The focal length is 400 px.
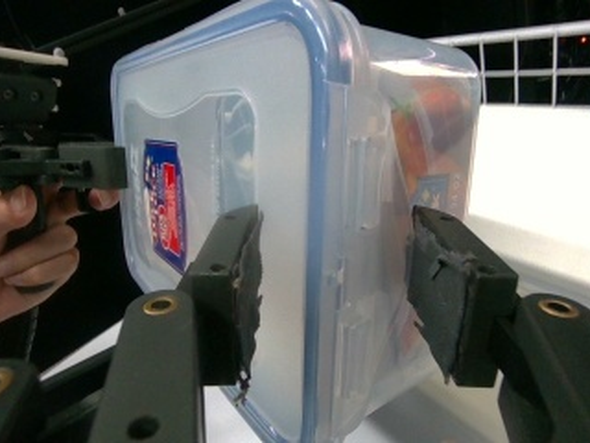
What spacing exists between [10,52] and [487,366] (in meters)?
0.316

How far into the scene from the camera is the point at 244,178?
12.4 cm

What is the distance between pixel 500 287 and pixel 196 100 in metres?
0.132

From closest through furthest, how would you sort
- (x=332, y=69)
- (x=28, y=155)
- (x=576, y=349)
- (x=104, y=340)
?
(x=576, y=349), (x=332, y=69), (x=28, y=155), (x=104, y=340)

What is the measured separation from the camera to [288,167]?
0.095 metres

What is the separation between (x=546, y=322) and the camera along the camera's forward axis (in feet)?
0.210

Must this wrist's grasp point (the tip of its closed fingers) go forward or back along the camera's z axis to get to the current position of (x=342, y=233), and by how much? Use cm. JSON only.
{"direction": "back", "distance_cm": 2.3}

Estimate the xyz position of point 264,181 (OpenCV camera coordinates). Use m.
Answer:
(-0.008, -0.011, 0.109)

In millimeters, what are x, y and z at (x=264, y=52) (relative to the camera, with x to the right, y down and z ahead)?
(-7, -41, 97)

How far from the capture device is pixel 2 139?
0.821 feet

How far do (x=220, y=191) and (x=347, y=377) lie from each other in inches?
3.15

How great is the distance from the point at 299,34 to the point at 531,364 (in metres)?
0.076

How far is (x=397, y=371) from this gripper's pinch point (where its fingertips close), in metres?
0.058

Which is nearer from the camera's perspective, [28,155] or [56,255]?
[28,155]

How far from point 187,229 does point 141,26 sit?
947 millimetres

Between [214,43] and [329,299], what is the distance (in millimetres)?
91

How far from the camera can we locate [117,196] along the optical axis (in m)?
0.273

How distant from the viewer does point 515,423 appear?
0.068m

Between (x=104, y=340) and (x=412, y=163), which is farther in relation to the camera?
(x=104, y=340)

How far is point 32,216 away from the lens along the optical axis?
241 millimetres

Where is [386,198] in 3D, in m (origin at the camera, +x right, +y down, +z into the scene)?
(0.022, -0.005, 0.095)

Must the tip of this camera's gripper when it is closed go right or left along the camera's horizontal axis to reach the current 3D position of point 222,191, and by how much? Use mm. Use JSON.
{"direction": "left", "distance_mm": 35}

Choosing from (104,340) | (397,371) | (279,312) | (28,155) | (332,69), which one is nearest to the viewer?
(332,69)

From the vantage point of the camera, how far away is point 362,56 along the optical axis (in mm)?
84

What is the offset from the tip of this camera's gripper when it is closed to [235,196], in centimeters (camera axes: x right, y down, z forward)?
(-2.9, -1.5, 2.2)

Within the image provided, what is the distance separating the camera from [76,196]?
0.282 metres

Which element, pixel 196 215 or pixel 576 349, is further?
pixel 196 215
